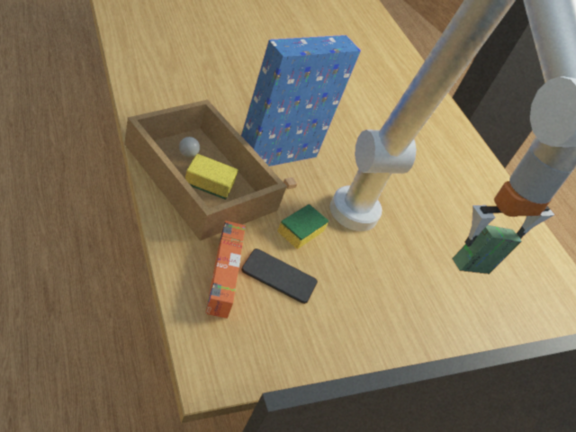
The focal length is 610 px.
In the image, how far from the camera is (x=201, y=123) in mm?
1409

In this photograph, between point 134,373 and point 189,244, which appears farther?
point 134,373

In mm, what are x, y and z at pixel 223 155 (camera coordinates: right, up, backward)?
(-146, 138, -1380)

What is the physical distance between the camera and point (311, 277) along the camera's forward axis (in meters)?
1.20

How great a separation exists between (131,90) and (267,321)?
26.99 inches

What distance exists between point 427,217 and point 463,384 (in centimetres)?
75.2

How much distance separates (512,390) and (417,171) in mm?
818

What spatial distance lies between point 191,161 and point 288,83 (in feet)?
0.93

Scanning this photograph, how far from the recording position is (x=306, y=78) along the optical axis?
1241 mm

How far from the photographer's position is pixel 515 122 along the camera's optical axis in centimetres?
265.9

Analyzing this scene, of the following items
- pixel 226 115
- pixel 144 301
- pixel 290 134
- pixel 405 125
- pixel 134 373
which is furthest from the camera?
pixel 144 301

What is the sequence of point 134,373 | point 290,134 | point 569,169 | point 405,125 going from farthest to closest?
1. point 134,373
2. point 290,134
3. point 405,125
4. point 569,169

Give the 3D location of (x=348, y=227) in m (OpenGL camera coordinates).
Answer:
(0.133, -0.025, -1.326)

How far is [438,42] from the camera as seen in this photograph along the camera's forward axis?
3.339 feet

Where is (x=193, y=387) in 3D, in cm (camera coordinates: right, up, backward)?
(-15.3, -27.6, -98.1)

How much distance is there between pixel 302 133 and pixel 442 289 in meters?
0.46

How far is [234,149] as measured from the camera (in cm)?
134.0

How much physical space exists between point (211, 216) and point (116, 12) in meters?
0.82

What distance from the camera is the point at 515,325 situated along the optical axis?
127.5 centimetres

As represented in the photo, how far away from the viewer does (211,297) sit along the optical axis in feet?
3.44

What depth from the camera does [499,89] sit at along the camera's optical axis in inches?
96.74

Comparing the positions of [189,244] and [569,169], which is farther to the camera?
[189,244]
